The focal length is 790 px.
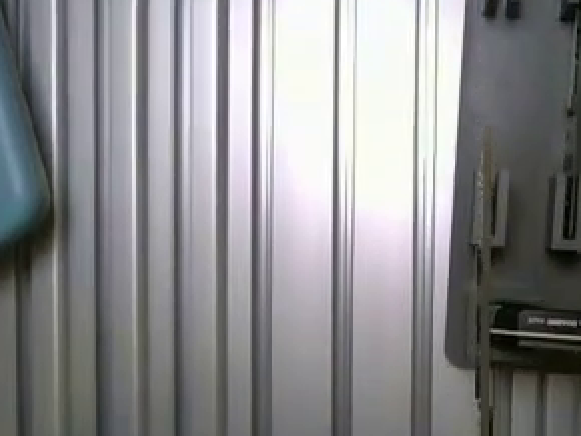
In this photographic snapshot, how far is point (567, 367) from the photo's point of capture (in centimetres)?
36.0

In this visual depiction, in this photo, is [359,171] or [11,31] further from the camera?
[11,31]

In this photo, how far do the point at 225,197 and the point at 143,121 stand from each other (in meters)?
0.054

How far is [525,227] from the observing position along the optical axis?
35.7 cm

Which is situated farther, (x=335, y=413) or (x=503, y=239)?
(x=335, y=413)

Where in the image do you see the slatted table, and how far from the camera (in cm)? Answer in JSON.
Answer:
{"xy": [257, 215], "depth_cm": 39.3}

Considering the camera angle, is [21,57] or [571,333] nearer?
[571,333]

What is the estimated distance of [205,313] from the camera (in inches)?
15.53

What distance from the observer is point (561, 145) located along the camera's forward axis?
1.166 ft

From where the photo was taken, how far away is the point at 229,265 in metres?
0.394

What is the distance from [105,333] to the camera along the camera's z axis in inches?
15.82

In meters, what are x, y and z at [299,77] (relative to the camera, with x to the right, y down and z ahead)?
(0.006, -0.067, 0.394)

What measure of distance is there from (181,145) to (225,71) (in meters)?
0.042

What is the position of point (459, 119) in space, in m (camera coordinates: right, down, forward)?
(0.079, -0.046, 0.364)

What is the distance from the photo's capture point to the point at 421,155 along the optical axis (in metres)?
0.382

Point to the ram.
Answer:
[481, 415]

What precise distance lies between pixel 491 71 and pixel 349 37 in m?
0.072

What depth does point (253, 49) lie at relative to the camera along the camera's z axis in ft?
1.306

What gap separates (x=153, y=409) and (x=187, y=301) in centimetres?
5.6
